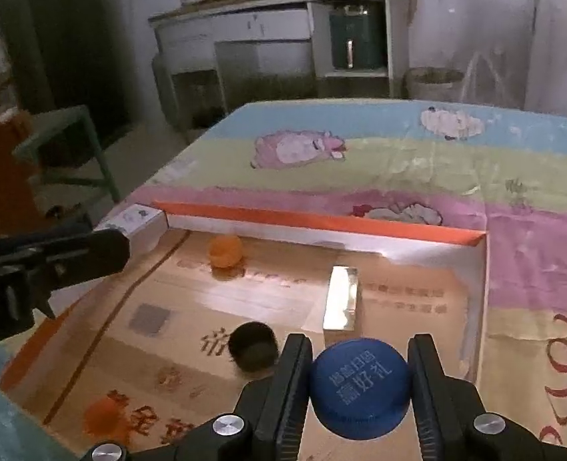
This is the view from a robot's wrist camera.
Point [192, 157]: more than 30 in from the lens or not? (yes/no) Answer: No
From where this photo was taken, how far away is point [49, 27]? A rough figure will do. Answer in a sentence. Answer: Point [49, 27] is at a depth of 81 in.
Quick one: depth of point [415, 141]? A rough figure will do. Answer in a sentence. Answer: The distance between the lens and point [415, 141] is 18 in.
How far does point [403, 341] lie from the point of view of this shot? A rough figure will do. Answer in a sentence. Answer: The camera depth at point [403, 341] is 9 in.
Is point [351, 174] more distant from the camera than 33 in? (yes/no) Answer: No
